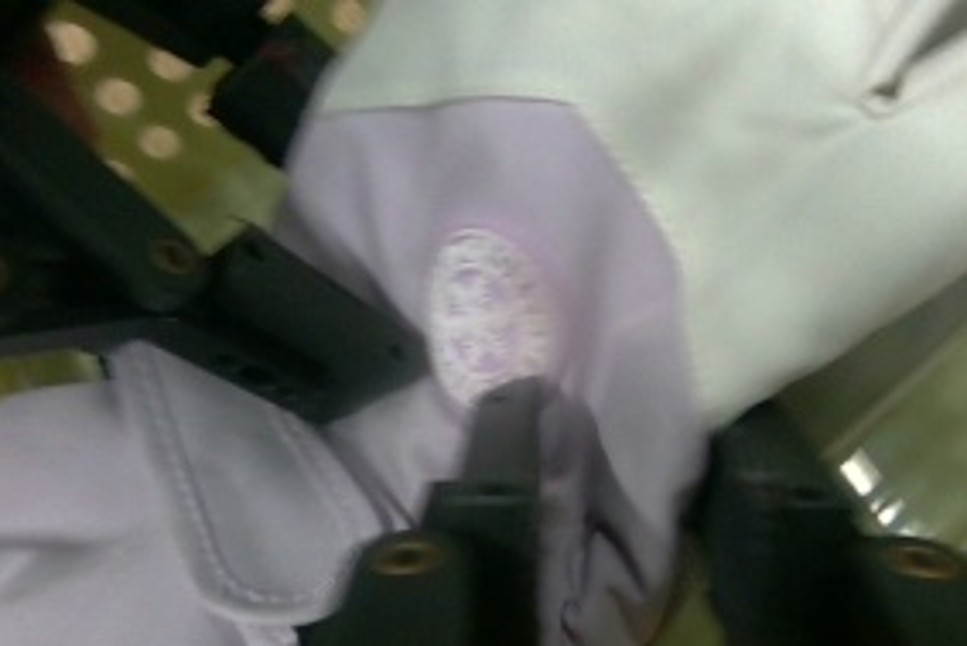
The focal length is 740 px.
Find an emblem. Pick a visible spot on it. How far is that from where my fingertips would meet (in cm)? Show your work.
Where the fingertips would meet: at (603, 466), depth ≈ 11.2 cm
Emblem: at (490, 316), depth ≈ 9.4 cm
Forward = object depth − fingertip depth = 9.4 − 11.2 = -1.8 cm
Right of the fingertips ≈ -1.6 cm
Down from the fingertips ≈ -2.0 cm
Straight-line distance = √(forward² + right² + down²) = √((-1.8)² + (-1.6)² + (-2.0)²) = 3.1 cm
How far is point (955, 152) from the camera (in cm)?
8.4
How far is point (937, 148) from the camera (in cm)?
8.4
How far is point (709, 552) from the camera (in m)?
0.086
